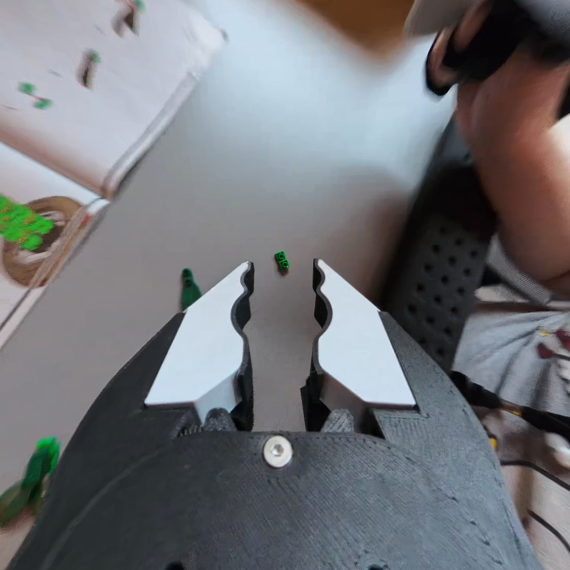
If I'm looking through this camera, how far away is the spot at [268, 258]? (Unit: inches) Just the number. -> 8.5
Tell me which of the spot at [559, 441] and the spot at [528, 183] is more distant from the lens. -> spot at [528, 183]
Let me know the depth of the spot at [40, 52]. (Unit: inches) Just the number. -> 7.3
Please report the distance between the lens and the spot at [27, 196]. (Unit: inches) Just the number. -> 6.8
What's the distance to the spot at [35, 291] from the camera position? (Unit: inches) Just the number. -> 6.8
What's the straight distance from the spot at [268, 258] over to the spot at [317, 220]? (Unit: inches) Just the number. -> 2.4
